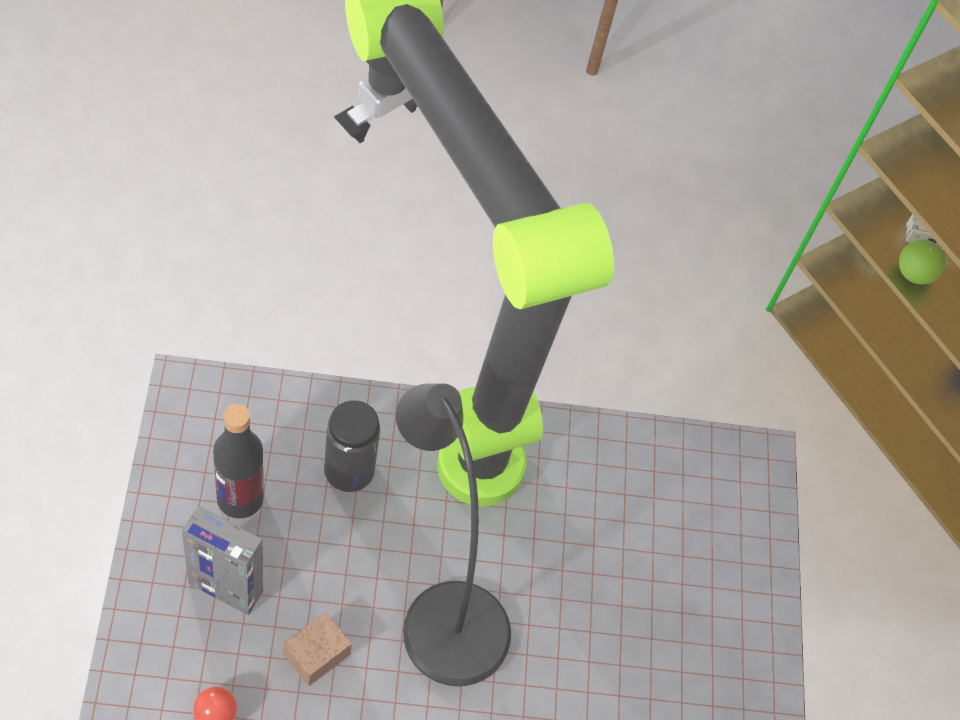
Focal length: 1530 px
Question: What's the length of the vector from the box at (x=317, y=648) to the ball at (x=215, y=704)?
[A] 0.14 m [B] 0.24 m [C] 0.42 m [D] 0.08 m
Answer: A

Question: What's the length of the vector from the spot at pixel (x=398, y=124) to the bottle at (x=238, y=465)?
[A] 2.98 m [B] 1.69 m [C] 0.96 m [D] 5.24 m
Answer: B

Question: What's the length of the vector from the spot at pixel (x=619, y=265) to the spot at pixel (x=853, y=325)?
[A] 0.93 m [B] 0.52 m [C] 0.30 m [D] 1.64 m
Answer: B

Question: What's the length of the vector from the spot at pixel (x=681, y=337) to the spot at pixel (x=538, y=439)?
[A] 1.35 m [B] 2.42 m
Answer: A

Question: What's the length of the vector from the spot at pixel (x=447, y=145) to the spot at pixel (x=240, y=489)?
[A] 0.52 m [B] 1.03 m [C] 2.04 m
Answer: A

